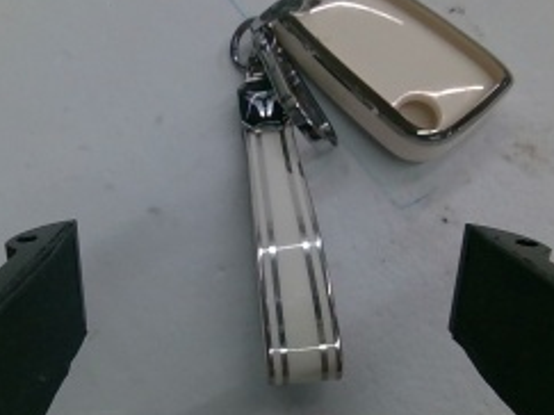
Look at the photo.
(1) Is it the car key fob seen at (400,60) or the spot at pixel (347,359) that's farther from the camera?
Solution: car key fob seen at (400,60)
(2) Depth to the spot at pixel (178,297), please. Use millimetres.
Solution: 137
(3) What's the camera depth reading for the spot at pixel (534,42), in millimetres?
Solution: 173
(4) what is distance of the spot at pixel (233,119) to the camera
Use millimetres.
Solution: 159
